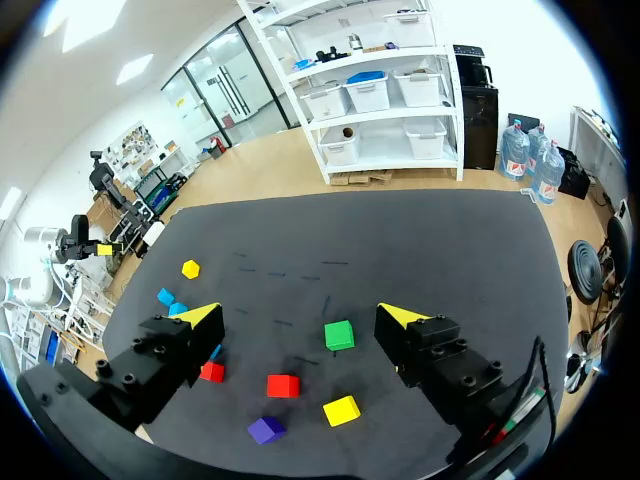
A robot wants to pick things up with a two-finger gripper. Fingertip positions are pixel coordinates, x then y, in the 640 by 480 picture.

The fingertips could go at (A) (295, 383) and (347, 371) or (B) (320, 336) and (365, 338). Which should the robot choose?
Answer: B

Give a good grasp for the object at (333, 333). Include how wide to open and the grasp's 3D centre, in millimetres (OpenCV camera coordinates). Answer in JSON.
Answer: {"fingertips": [[322, 341], [361, 333]], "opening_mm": 52, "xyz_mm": [46, 135, 246]}

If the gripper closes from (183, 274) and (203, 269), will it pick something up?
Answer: Yes

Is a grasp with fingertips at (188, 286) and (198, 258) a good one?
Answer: Yes

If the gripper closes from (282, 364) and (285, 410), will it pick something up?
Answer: Yes

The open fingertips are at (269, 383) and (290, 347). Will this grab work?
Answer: No

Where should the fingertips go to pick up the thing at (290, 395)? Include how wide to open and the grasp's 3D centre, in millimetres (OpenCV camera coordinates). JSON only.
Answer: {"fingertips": [[275, 403], [297, 368]], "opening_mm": 62, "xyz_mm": [-26, 201, 222]}

